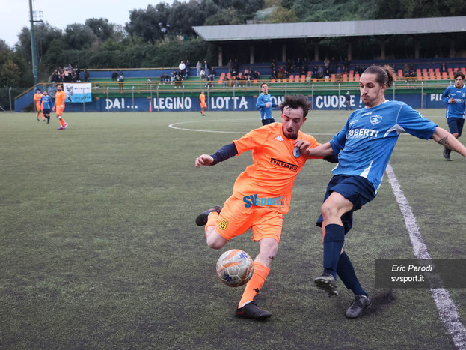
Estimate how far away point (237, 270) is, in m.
3.715
